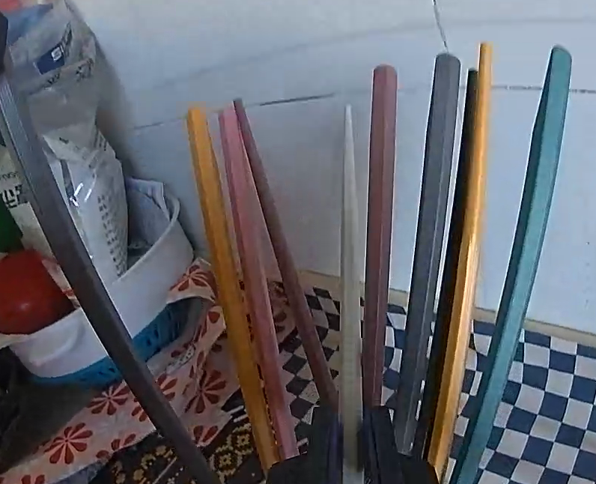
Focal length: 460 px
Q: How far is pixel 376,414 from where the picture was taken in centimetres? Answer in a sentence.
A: Pixel 376,414 has a depth from the camera of 10.6 cm.
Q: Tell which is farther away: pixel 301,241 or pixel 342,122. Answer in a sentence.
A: Comparing pixel 301,241 with pixel 342,122, the object at greater depth is pixel 301,241.
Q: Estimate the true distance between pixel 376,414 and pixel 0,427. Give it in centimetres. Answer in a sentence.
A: Going straight from pixel 376,414 to pixel 0,427 covers 34.6 cm.
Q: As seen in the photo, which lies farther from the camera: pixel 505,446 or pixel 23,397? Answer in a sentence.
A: Of pixel 505,446 and pixel 23,397, the more remote from the camera is pixel 23,397.
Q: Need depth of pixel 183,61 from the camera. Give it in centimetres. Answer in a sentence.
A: The photo places pixel 183,61 at a depth of 28.8 cm.
